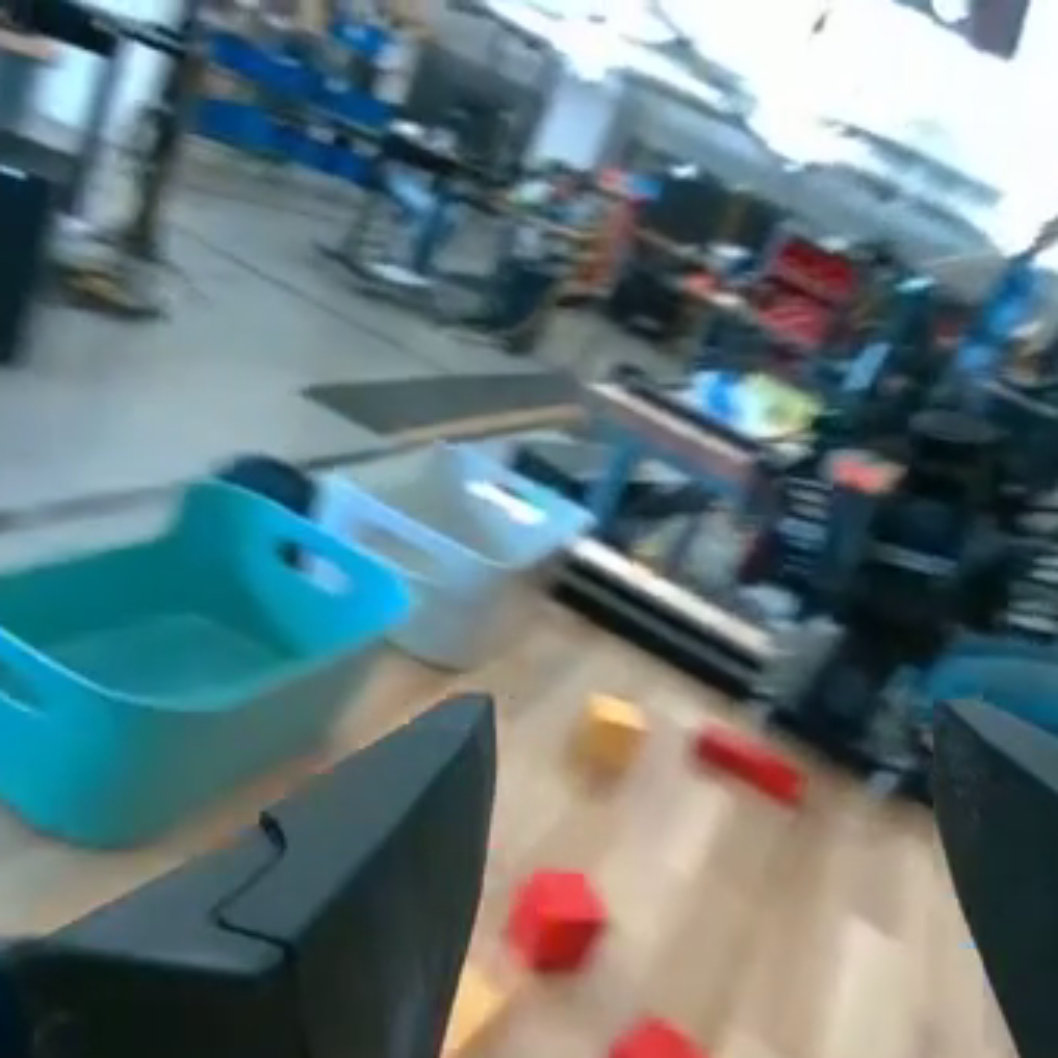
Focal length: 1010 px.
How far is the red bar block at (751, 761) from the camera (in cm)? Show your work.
True size ≈ 7.7 cm
Endpoints: (699, 734), (804, 789)
Size in pixels = √((804 - 699)² + (789 - 734)²) = 119 px
Distance = focal length × true size / size in pixels = 1010 × 7.7 / 119 = 65.4 cm
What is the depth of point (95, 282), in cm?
371.4
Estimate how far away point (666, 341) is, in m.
4.61
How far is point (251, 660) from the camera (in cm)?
53.2
